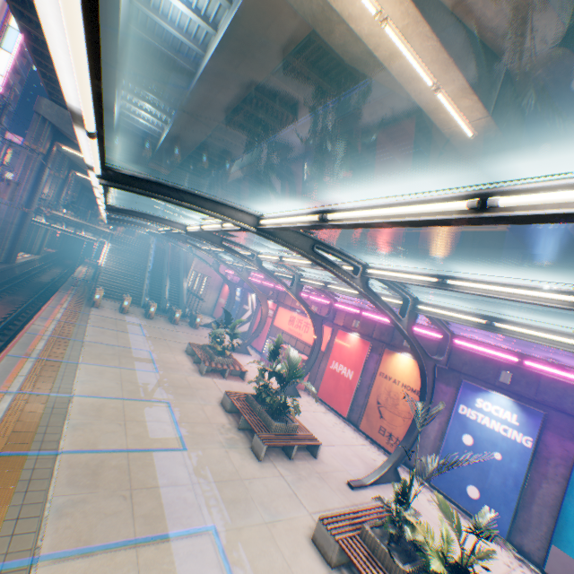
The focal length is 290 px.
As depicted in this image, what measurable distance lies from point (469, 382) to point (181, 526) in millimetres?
10945

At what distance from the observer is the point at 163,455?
27.2 ft

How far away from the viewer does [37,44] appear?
18125 mm

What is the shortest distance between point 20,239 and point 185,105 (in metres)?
23.2

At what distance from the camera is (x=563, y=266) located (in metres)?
17.0

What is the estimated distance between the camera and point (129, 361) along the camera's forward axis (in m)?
14.0

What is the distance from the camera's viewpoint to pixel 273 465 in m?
9.55

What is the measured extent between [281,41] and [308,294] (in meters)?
13.6

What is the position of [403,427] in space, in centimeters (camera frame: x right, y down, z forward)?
(525, 635, 1298)

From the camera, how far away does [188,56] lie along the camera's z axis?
1463 cm

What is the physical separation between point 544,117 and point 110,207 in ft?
49.8

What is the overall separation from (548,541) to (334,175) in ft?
70.1

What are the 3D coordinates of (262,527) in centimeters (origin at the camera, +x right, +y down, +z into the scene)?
(-60, 583, 695)

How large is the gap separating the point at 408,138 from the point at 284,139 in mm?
10760

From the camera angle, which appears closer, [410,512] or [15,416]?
[410,512]

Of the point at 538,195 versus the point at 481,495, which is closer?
the point at 538,195

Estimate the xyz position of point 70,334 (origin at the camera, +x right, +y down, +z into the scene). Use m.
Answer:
(-11.34, 2.47, 15.03)

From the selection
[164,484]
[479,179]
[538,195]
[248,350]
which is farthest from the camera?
[248,350]

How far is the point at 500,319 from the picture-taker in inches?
310

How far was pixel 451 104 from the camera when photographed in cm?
841

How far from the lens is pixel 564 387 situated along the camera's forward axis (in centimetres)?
931

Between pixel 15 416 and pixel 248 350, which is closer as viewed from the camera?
pixel 15 416

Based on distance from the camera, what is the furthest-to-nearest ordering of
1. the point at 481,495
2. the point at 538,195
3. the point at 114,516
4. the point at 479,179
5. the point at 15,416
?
the point at 479,179 → the point at 481,495 → the point at 15,416 → the point at 114,516 → the point at 538,195
